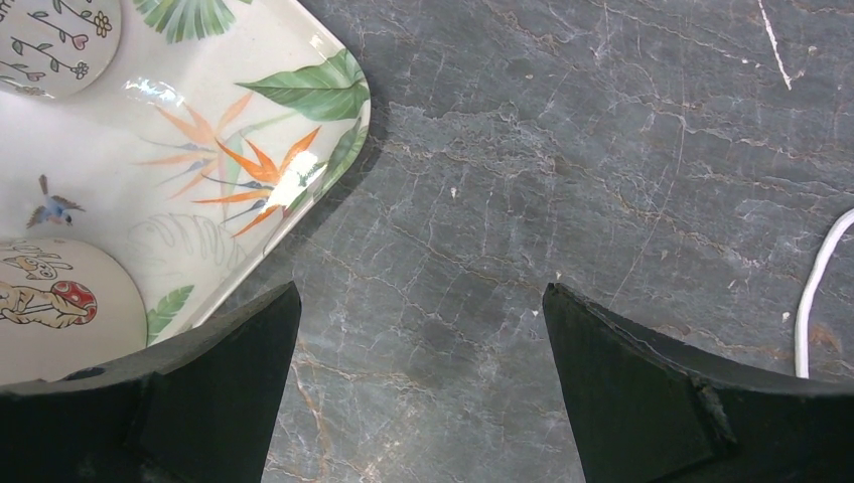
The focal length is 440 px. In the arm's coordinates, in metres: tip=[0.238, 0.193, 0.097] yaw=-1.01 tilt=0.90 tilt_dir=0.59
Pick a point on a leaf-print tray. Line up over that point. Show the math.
Leaf-print tray: at (199, 146)
Going straight down, the gripper lands at: (428, 275)
Gap right in the image ≈ -0.127 m
Gap up in the image ≈ 0.070 m
Image right, in the arm's axes = (cos(yaw), sin(yaw)) = (cos(-1.01), sin(-1.01)) = (0.532, -0.847)
Image up, in the arm's axes = (-sin(yaw), cos(yaw)) = (0.847, 0.532)
Move = gap right × image right + gap up × image up = -0.127 × (0.532, -0.847) + 0.070 × (0.847, 0.532) = (-0.008, 0.145) m
Goal = tip + move = (0.238, 0.193) + (-0.008, 0.145) = (0.230, 0.338) m
Distance to move = √((-0.008)² + 0.145²) = 0.145 m
Already lined up (within 0.02 m)? 0.145 ≥ 0.02, so no
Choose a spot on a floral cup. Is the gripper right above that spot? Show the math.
Floral cup: at (57, 32)
Going straight down, the gripper lands at: (428, 275)
Gap right in the image ≈ -0.171 m
Gap up in the image ≈ 0.115 m
Image right, in the arm's axes = (cos(yaw), sin(yaw)) = (cos(-1.01), sin(-1.01)) = (0.532, -0.847)
Image up, in the arm's axes = (-sin(yaw), cos(yaw)) = (0.847, 0.532)
Move = gap right × image right + gap up × image up = -0.171 × (0.532, -0.847) + 0.115 × (0.847, 0.532) = (0.006, 0.206) m
Goal = tip + move = (0.238, 0.193) + (0.006, 0.206) = (0.244, 0.399) m
Distance to move = √(0.006² + 0.206²) = 0.206 m
Lined up (within 0.02 m)? 0.206 ≥ 0.02, so no
